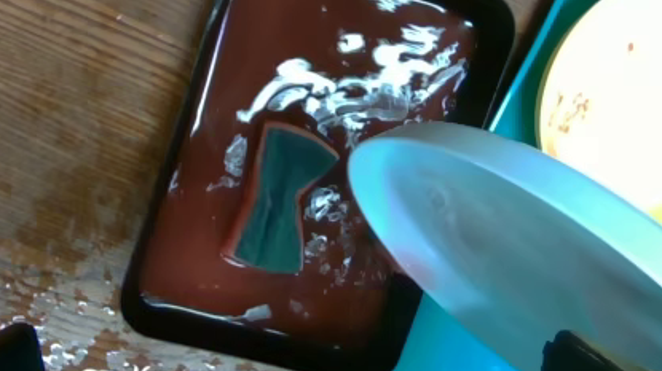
Compute the depth of the point at (37, 252) in camera coordinates. Measure in millimetres. Answer in JSON. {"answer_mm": 322}
What depth would a depth sensor at the camera report for the point at (63, 233), in millimetres? Answer in JSON. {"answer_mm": 324}
Say the depth of the point at (549, 352). Measure in millimetres. Answer in JSON. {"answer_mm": 99}
is the point at (42, 107) further away than 480 mm from cam
Answer in JSON. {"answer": false}
